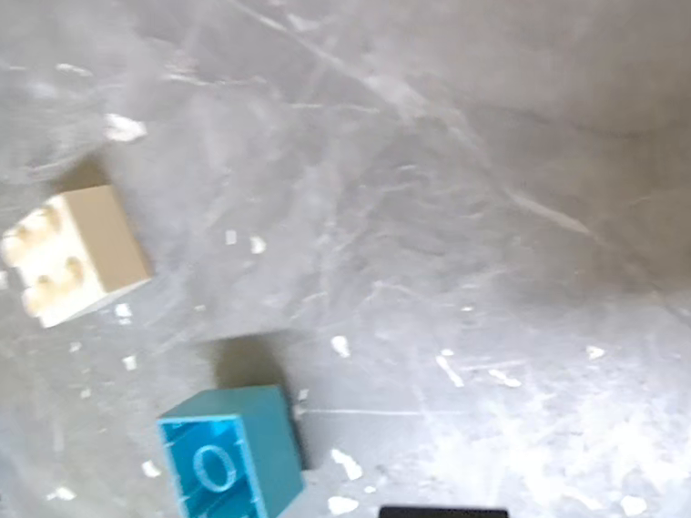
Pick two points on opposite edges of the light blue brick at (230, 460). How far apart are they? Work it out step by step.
Actual size ≈ 3.9 cm
Edge pixels: (173, 475), (301, 443)
Size in pixels = √((301 − 173)² + (475 − 443)²) = 132 px
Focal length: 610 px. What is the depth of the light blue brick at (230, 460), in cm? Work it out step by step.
Distance from the camera = focal length × actual size / size in pixels = 610 × 3.9 / 132 = 18.0 cm
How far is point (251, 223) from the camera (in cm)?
18.5
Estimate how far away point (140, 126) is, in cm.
19.6
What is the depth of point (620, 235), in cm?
14.3
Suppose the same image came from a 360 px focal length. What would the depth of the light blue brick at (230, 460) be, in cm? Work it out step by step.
Distance from the camera = focal length × actual size / size in pixels = 360 × 3.9 / 132 = 10.6 cm
